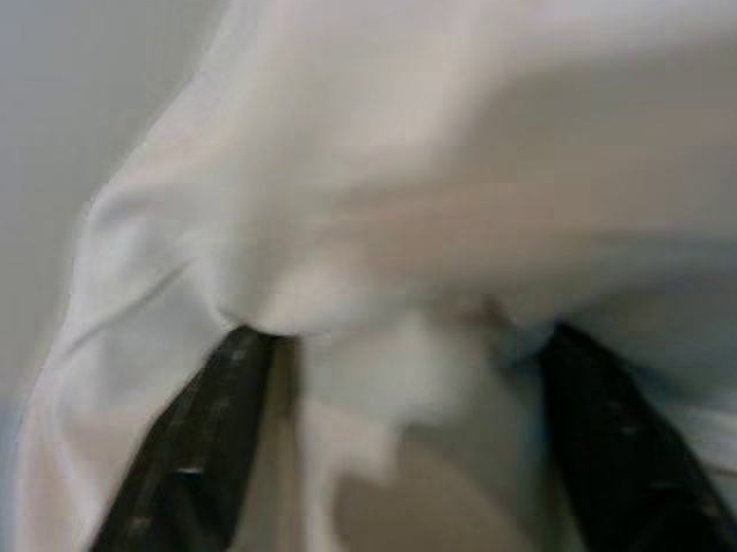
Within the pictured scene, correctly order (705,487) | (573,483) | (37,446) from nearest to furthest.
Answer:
(705,487)
(573,483)
(37,446)

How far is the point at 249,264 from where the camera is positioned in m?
0.091

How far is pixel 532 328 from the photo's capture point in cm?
8.7

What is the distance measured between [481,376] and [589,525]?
3.1cm

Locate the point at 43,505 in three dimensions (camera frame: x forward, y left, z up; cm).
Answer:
(11.0, 7.4, -5.2)

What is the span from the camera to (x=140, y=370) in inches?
4.37

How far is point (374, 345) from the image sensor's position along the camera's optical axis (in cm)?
8.8

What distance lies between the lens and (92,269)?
0.363ft

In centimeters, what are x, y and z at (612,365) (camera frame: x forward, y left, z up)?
(8.2, -4.2, -1.5)

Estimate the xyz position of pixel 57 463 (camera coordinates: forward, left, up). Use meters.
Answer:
(0.111, 0.072, -0.043)

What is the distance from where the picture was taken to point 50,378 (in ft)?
0.380

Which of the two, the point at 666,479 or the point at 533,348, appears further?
the point at 533,348

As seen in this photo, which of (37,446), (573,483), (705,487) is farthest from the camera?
(37,446)

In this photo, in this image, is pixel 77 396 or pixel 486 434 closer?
pixel 486 434

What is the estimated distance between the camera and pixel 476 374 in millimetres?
85

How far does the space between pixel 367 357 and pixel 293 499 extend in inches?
1.22

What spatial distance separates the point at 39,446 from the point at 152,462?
0.065m

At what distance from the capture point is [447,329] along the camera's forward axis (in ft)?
0.274

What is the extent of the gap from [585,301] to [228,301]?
0.067m

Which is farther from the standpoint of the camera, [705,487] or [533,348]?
[533,348]

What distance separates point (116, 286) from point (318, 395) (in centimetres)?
5.4

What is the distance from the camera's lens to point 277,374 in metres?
0.096

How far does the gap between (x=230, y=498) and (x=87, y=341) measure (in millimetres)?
59
